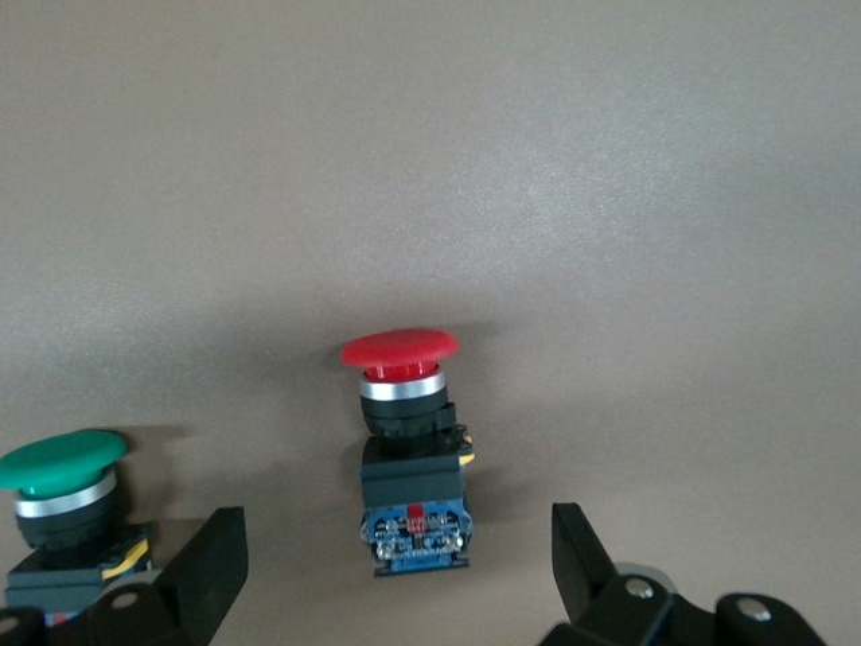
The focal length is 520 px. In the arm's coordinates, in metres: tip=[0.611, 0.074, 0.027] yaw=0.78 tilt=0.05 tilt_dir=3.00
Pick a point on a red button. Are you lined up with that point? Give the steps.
Red button: at (400, 443)
Spot straight below the gripper: (401, 506)
Offset right in the picture ≈ 0.000 m
Offset up in the picture ≈ 0.021 m
Picture right, in the arm's axes = (cos(yaw), sin(yaw)) = (cos(0.78), sin(0.78)) = (0.711, 0.703)
Picture up, in the arm's axes = (-sin(yaw), cos(yaw)) = (-0.703, 0.711)
Move = offset right × picture right + offset up × picture up = 0.000 × (0.711, 0.703) + 0.021 × (-0.703, 0.711) = (-0.015, 0.015) m
Goal = tip + move = (0.611, 0.074) + (-0.015, 0.015) = (0.596, 0.089) m
Length of the move = √((-0.015)² + 0.015²) = 0.021 m
Lined up (within 0.02 m)? 0.021 ≥ 0.02, so no
